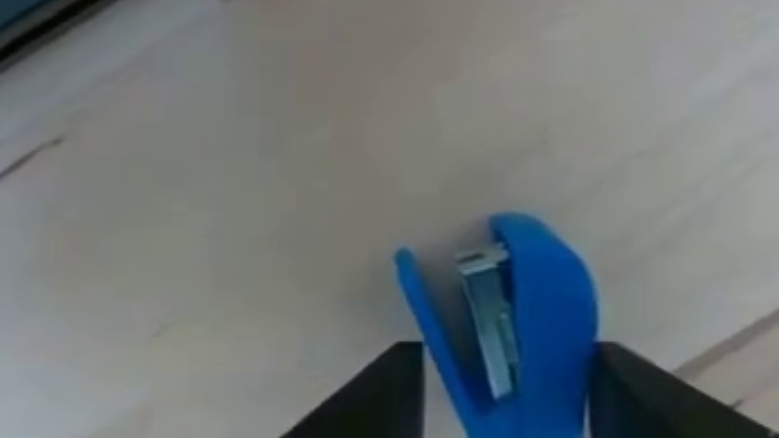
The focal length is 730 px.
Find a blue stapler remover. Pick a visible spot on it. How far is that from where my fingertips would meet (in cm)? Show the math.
Where the fingertips would meet: at (512, 373), depth ~ 11.0 cm
Blue stapler remover: at (517, 391), depth ~ 10.7 cm
Forward = object depth - fingertip depth = 10.7 - 11.0 = -0.3 cm
Right of the fingertips ~ 0.1 cm
Down from the fingertips ~ 0.2 cm
Distance = sqrt(forward**2 + right**2 + down**2) = sqrt((-0.3)**2 + 0.1**2 + 0.2**2) = 0.4 cm
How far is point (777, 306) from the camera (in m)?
0.124
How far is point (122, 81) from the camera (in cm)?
10.0
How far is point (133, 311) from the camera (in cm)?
10.9
